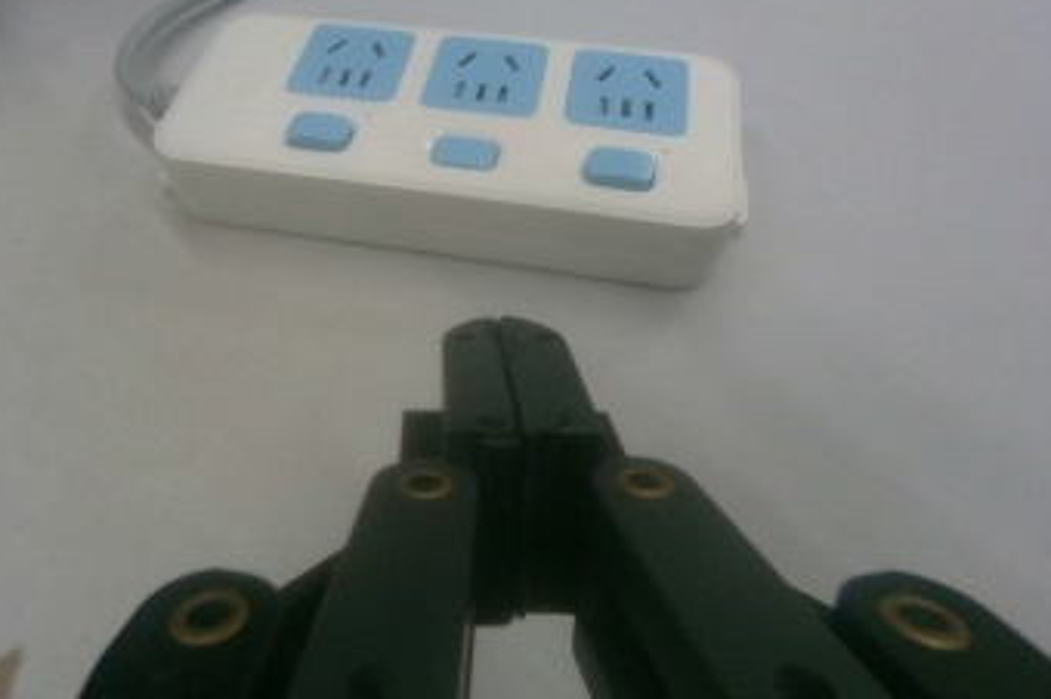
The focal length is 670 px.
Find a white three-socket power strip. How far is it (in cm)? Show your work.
Position in the image: (536, 153)
Endpoints: (173, 99), (742, 180)
Size in the image = √((742 - 173)² + (180 - 99)²) = 575 px
Real size ≈ 16.6 cm
Depth = focal length · real size / size in the image = 670 · 16.6 / 575 = 19.3 cm
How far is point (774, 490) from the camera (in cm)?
16.3
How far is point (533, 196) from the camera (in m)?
0.18
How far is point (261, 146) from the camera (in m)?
0.19
